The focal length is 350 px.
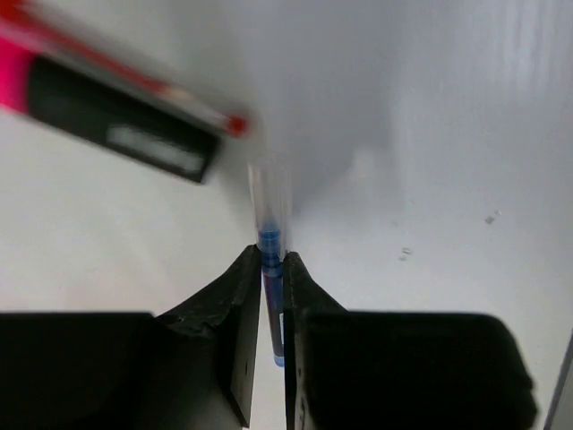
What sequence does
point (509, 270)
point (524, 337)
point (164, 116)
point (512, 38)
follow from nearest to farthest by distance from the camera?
point (512, 38) < point (164, 116) < point (509, 270) < point (524, 337)

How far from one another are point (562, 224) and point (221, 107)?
0.506 feet

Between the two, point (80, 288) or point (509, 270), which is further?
point (80, 288)

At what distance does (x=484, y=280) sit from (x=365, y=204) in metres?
0.079

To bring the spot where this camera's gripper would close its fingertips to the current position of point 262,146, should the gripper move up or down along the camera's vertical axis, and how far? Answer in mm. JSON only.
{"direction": "up", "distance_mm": 46}

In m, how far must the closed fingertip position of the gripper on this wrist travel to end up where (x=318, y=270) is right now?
0.046

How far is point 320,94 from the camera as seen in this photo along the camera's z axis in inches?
5.08

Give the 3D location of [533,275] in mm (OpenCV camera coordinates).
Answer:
(122, 28, 173)

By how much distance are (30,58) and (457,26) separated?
0.145 m

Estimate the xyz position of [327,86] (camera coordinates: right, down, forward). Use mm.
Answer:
(15, -48, 127)

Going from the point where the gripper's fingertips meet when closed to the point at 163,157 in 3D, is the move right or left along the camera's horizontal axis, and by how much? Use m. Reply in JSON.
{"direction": "left", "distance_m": 0.043}

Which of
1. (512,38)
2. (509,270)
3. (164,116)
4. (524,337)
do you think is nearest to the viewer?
(512,38)

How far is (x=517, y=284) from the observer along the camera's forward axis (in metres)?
0.178

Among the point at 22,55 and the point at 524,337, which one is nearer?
the point at 22,55

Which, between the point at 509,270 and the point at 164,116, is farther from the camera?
the point at 509,270

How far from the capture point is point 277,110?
0.442 ft

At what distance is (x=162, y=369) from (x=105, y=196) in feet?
0.487

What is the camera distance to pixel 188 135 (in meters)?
0.135

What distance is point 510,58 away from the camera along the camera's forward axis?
0.115 metres

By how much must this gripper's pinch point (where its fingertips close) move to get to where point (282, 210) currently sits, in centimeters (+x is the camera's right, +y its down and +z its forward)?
(0.4, -2.0, 1.2)

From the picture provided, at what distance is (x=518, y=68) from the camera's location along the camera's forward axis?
0.116 m

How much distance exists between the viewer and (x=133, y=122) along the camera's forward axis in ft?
0.428

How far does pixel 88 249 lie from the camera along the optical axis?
0.650 feet

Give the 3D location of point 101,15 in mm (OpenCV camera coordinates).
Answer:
(-64, -70, 120)

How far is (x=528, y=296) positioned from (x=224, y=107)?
0.179 meters

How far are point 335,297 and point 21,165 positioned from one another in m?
0.172

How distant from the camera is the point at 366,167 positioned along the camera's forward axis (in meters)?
0.146
